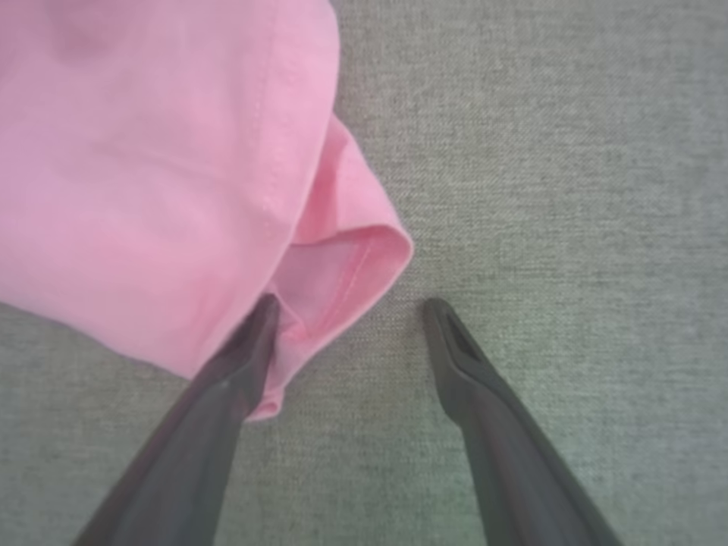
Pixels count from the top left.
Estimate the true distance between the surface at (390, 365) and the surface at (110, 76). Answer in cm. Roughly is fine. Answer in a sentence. The distance is about 11 centimeters.
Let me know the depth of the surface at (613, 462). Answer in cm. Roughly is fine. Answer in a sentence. The surface at (613, 462) sits about 9 centimeters away.
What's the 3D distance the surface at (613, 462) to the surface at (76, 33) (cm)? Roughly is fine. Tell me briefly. Approximately 18 centimeters.
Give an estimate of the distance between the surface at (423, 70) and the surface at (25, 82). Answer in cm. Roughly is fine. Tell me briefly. About 11 centimeters.
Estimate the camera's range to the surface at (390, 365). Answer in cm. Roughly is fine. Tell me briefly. Estimated at 9 centimeters.
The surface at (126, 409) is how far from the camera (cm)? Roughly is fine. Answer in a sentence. The surface at (126, 409) sits about 9 centimeters away.
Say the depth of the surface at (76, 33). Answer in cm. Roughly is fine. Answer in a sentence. I'd say 9 centimeters.
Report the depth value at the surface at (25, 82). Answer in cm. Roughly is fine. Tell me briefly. Looks like 9 centimeters.
